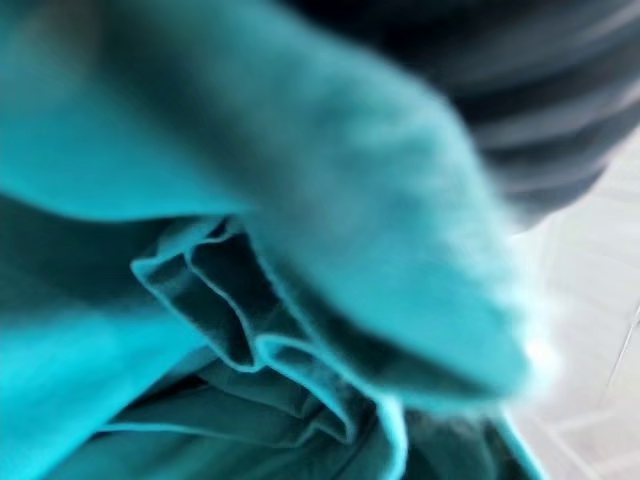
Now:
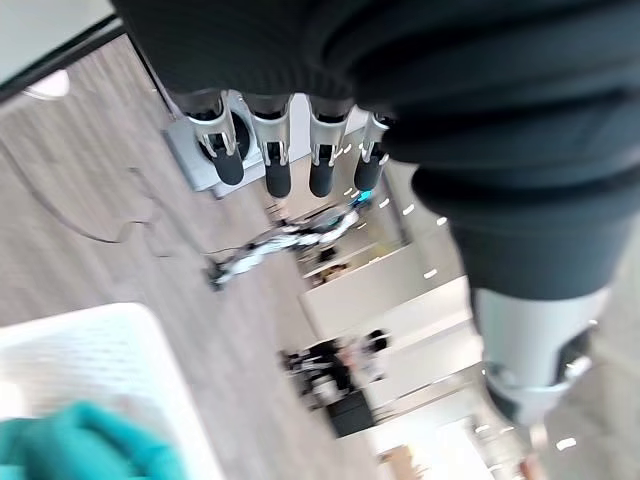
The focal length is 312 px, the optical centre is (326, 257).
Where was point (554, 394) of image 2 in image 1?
moved
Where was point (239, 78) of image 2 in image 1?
moved
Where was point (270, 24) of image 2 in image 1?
moved
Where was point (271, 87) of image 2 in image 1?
moved
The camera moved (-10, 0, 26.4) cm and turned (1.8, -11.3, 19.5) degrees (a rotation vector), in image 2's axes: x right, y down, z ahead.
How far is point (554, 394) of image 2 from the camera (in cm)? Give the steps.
Same point in image 1: it moved, so can't triangulate
Depth: about 11.7 cm
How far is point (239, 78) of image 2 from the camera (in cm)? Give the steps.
Same point in image 1: it moved, so can't triangulate
Depth: about 8.4 cm
